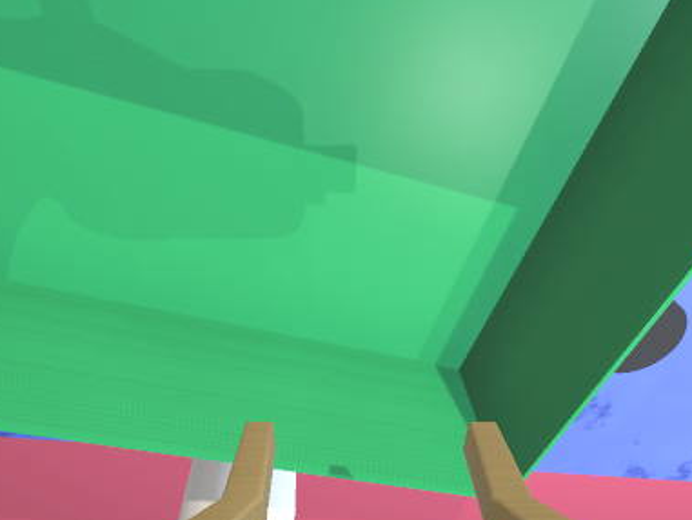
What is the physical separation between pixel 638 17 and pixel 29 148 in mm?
240

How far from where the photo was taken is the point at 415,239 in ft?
0.752

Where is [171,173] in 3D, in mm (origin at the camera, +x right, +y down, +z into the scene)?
(-74, -35, 207)

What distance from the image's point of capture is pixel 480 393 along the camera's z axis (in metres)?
0.242

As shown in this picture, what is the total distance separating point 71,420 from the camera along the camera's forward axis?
0.564ft

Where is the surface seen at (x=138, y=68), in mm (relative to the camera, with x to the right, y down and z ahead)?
(-78, -70, 188)

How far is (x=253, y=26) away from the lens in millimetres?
184

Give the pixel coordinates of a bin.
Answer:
[278, 142]

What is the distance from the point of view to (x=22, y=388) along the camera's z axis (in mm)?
178

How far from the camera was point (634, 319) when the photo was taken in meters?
0.161

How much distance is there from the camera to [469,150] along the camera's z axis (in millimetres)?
210

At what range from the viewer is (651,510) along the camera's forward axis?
1596 mm
